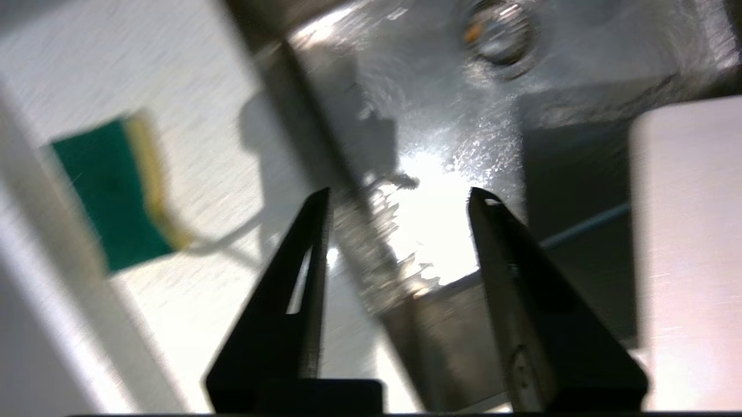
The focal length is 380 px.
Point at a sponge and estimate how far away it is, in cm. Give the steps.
Location: (109, 160)
Opposite edges: (97, 127), (147, 260)
Span in the image = sqrt((147 - 97)^2 + (260 - 127)^2) = 142 px
True span ≈ 9.3 cm
Distance from the camera = focal length * true span / span in the image = 380 * 9.3 / 142 = 24.9 cm
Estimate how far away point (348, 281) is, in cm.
27.0
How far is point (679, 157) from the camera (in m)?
0.257
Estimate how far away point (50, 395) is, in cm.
20.9
